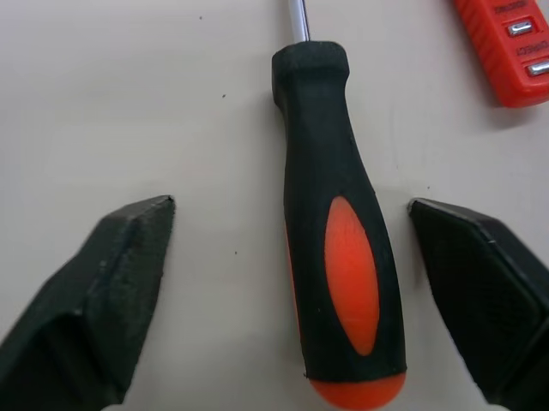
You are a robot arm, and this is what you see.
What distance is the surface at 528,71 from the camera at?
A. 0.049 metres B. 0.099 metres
B. 0.099 metres
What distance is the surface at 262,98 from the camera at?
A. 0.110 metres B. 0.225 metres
A. 0.110 metres
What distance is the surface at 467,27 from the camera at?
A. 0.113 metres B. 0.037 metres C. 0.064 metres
A. 0.113 metres
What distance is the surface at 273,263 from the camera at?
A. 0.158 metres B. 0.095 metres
B. 0.095 metres
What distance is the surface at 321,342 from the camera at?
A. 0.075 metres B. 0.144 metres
A. 0.075 metres
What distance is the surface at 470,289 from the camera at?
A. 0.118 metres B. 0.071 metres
B. 0.071 metres
